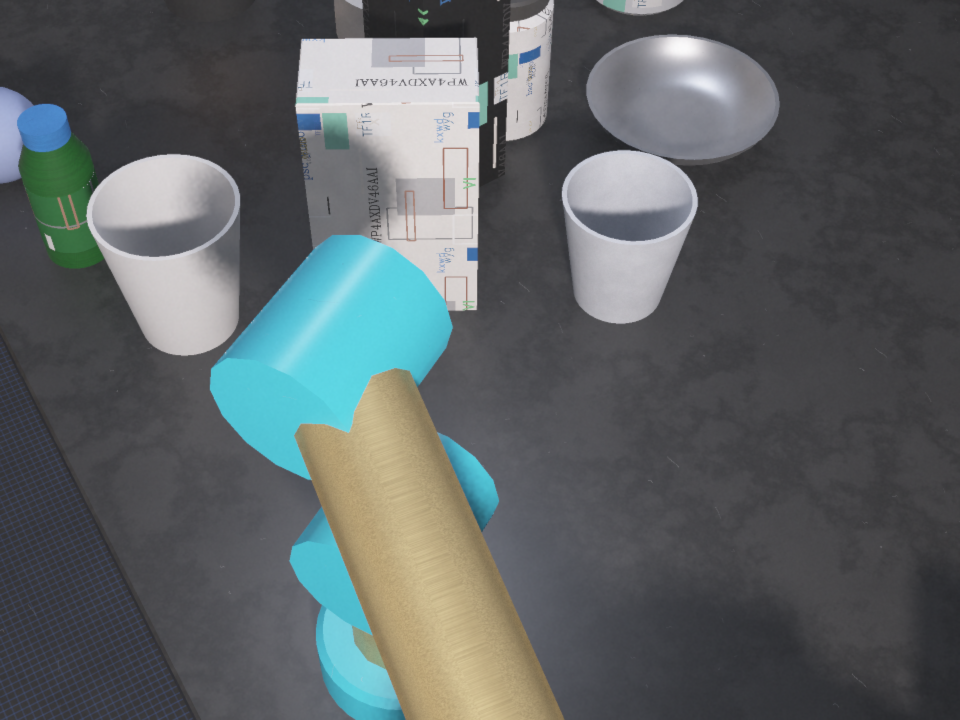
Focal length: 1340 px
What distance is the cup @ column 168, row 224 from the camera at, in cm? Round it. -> 86 cm.
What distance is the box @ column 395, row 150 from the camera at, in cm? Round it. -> 77 cm.
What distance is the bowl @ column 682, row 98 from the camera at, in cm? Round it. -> 101 cm.
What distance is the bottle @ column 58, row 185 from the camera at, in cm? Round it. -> 84 cm.
